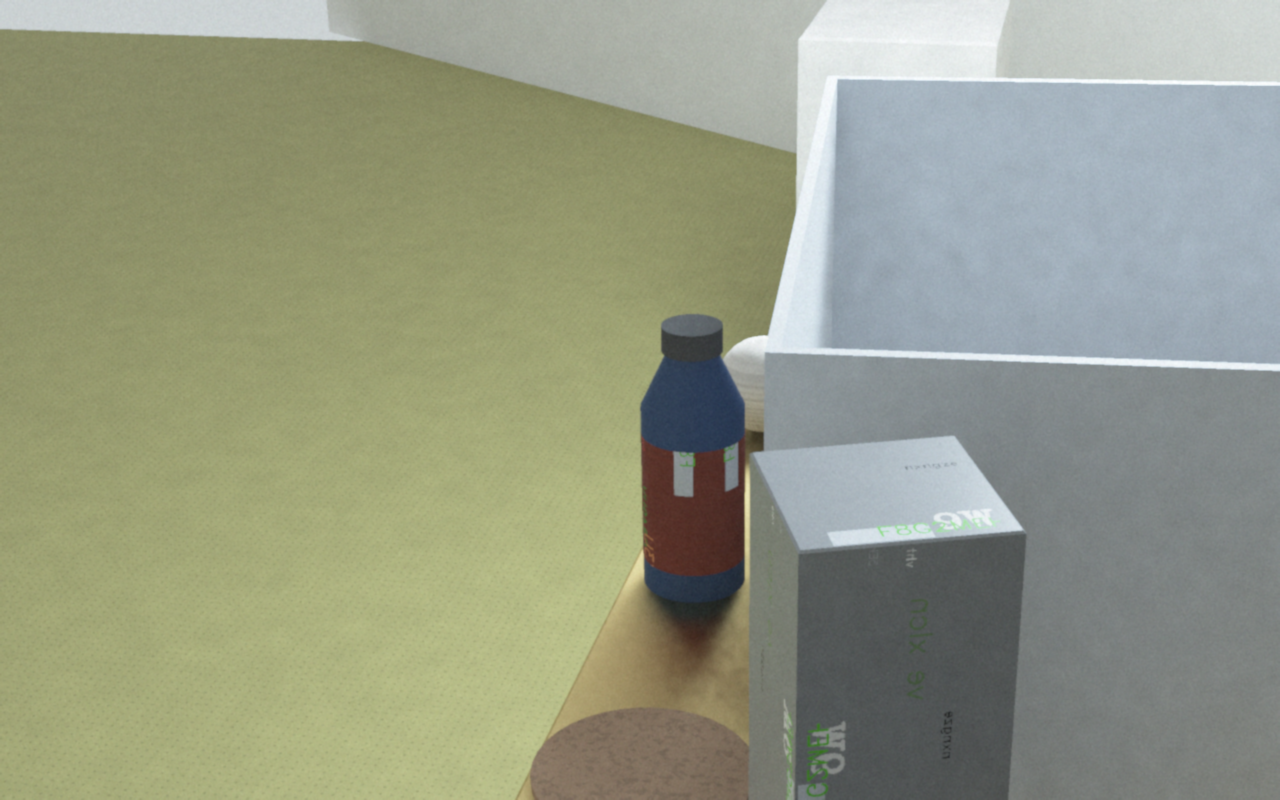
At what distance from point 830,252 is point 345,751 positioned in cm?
137.0

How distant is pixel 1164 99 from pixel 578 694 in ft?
1.445

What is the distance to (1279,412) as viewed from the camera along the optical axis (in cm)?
63.1

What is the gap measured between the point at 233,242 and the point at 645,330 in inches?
40.57

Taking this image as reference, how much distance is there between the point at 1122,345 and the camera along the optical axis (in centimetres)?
104.2

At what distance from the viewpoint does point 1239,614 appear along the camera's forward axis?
662mm

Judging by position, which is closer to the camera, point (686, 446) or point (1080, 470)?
point (1080, 470)

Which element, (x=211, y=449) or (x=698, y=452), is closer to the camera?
(x=698, y=452)

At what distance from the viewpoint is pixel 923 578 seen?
20.93 inches

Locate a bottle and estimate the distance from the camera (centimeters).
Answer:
(693, 467), 90.4 centimeters

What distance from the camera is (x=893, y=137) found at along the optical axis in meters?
1.015

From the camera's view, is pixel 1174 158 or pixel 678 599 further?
pixel 1174 158

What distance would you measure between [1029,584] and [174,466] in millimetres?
2432

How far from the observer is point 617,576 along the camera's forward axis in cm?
258.4

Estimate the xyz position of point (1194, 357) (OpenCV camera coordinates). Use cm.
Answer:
(30.7, -2.4, 103.9)

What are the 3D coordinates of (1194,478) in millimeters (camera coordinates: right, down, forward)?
(190, 27, 645)

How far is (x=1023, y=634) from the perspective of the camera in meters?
0.678

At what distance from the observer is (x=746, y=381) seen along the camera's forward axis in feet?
3.571
